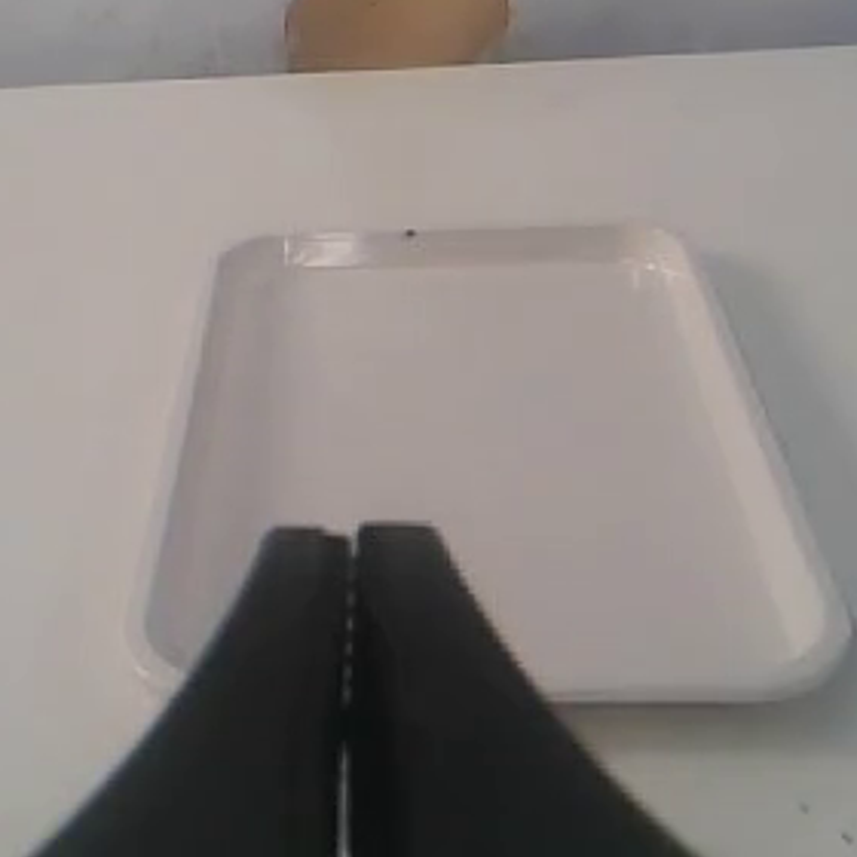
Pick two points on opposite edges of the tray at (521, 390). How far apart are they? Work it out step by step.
Actual size ≈ 17.3 cm
Edge pixels: (172, 463), (782, 463)
Apparent size = 782 - 172 = 610 px
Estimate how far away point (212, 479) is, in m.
0.446
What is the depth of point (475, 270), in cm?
54.5
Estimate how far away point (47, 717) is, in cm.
36.8
